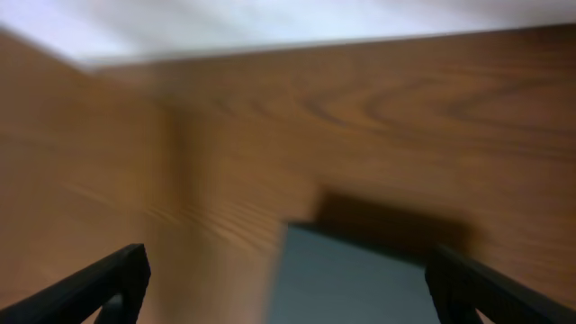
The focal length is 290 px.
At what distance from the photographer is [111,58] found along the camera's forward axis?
0.754 m

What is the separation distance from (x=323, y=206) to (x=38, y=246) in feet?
2.659

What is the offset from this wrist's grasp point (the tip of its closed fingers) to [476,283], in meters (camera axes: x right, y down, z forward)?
(0.047, -0.004, -0.023)

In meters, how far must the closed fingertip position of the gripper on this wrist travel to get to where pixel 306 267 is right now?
0.265

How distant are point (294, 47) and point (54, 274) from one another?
0.794 meters

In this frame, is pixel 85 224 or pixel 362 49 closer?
pixel 362 49

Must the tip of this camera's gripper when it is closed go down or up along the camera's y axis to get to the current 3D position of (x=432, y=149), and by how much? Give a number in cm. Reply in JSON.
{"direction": "up", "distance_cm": 4.9}

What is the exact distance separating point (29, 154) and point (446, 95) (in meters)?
0.936

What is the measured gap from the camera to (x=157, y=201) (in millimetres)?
595

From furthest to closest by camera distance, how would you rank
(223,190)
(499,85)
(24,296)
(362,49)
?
(24,296), (223,190), (362,49), (499,85)

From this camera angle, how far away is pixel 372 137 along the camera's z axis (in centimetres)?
41.4

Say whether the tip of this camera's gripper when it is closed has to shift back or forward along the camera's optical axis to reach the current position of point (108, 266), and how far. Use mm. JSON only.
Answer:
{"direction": "back", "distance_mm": 17}

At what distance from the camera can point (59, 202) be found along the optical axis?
768mm

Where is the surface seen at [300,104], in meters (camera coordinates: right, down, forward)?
(0.024, -0.091, 0.477)

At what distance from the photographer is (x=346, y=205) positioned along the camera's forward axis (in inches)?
16.32

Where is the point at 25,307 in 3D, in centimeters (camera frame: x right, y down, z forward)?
(-5.4, 3.1, 6.1)

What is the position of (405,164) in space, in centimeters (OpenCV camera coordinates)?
(16.0, 0.5, 38.7)

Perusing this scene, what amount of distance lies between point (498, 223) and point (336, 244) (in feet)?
0.614

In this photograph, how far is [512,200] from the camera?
12.92 inches

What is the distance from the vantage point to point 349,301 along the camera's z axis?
1.034 ft

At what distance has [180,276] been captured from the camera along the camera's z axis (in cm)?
53.3

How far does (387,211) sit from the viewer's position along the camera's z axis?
38.8 cm

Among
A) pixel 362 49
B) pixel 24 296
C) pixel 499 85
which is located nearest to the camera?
pixel 499 85

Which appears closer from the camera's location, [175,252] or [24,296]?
[175,252]

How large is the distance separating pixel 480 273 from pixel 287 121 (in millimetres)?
422

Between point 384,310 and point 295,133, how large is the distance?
277mm
